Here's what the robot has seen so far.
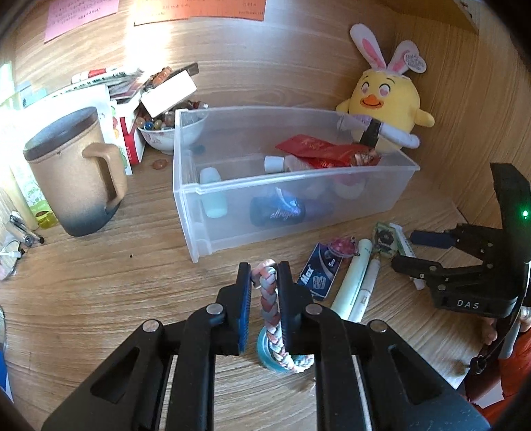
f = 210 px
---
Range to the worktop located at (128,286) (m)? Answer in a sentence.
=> I'd estimate 0.142 metres.
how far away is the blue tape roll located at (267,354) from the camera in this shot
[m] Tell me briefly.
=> Looks like 0.109 metres.
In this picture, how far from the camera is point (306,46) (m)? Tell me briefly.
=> Estimated at 0.293 metres.
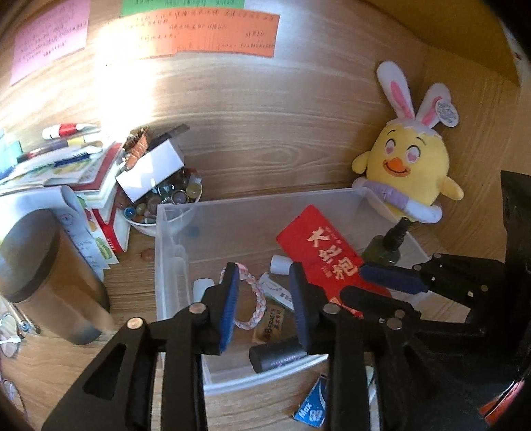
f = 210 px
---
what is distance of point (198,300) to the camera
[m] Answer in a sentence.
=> That's 0.182 metres.
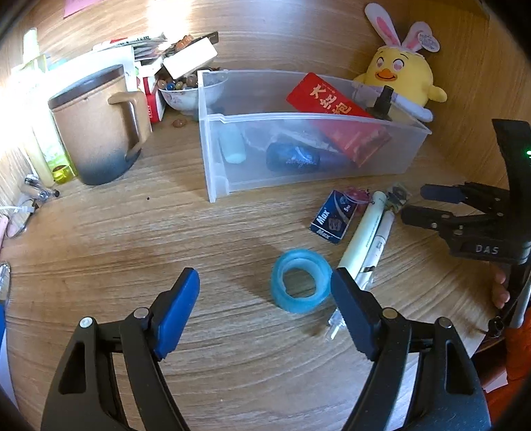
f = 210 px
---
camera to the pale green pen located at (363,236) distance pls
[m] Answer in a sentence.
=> The depth is 0.150 metres.
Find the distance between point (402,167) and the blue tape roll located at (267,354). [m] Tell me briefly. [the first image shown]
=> Somewhere around 0.213 metres.
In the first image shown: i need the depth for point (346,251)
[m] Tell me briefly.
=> Approximately 0.180 metres.
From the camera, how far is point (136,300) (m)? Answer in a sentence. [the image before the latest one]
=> The camera is 0.181 metres from point (136,300).
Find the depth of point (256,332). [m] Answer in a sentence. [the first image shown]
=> It's about 0.134 metres away.
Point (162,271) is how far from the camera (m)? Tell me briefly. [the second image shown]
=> 0.134 metres.
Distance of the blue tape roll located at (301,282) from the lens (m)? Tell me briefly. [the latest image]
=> 0.138 metres.
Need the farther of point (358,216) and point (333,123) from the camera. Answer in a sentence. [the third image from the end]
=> That would be point (333,123).
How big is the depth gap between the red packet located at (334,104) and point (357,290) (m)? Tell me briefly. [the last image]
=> Something like 0.133 metres.
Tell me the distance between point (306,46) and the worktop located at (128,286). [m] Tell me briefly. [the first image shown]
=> Around 0.444 metres, point to point.
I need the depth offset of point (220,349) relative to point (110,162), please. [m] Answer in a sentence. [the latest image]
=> That's about -0.060 metres.
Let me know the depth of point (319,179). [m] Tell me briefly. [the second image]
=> 0.384 metres.
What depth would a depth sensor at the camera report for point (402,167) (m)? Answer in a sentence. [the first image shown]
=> The depth is 0.186 metres.
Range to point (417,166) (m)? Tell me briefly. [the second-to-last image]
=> About 0.250 metres from the camera.
